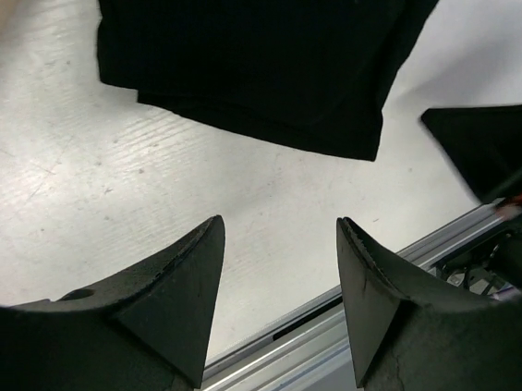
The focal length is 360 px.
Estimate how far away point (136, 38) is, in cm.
19.8
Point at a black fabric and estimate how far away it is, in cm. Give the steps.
Location: (282, 50)
Edges: (98, 57), (406, 57)
Span in pixels = 406 - 98 = 308 px
Real span: about 20.9 cm
Depth = focal length * real span / span in pixels = 360 * 20.9 / 308 = 24.4 cm
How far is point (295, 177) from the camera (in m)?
0.291
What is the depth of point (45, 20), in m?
0.185
